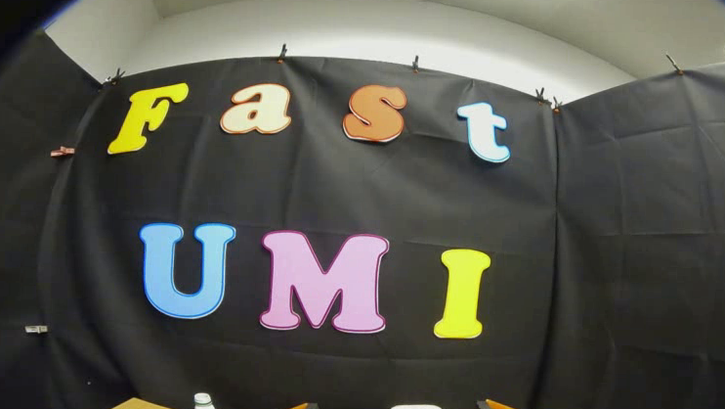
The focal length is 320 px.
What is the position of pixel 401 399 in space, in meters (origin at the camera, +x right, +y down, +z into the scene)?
(0.104, 0.652, 0.759)

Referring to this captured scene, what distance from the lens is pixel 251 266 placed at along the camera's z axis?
0.877 metres

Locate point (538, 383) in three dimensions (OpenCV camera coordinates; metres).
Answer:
(0.614, 0.679, 0.794)

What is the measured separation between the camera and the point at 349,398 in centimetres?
75.6

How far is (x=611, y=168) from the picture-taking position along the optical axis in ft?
2.759

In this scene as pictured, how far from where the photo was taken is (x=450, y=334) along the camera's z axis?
2.756ft

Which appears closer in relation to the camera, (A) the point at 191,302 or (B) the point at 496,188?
(A) the point at 191,302

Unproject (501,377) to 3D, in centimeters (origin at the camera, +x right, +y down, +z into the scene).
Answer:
(45.0, 61.9, 79.6)

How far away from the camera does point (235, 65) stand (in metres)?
1.051

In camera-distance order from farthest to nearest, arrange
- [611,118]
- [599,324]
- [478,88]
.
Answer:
[478,88]
[611,118]
[599,324]

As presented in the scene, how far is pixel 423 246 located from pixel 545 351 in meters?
0.618

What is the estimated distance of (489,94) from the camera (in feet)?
3.835

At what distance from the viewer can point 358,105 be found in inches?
43.19

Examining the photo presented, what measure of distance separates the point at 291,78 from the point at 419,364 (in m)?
1.211

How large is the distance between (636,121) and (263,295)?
140.8 centimetres

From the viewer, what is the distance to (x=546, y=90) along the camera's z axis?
51.42 inches

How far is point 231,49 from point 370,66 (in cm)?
60.2

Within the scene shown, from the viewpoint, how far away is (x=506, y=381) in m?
0.791

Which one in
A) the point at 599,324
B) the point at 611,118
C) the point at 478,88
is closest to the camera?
the point at 599,324

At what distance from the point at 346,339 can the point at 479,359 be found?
430 millimetres

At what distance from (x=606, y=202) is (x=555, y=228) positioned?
0.232 meters

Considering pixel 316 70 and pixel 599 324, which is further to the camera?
pixel 316 70
